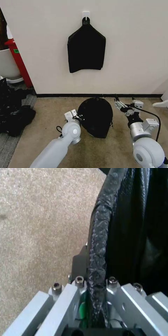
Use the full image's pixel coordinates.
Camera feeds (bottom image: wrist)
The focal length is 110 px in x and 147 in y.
Input: Point column 76, row 305: more than 100 millimeters from the lens or not?
Output: Nope
Input: depth of point column 24, row 282
Output: About 270 millimeters
Input: Distance of point column 26, row 215 from the lens?
Output: About 307 millimeters
Input: What's the depth of point column 35, row 244 in this frame?
Output: About 302 millimeters
Input: need distance point column 76, row 305 to point column 35, row 244
Output: About 253 millimeters
Input: Can you estimate how far point column 51, row 264 is from point column 24, row 282?
Output: About 75 millimeters
Input: Which is nearer to the camera, would you say: point column 8, row 314 or point column 51, row 264?
Output: Point column 8, row 314
Input: Less than 100 millimeters between the lens and point column 13, row 256?
Output: Nope
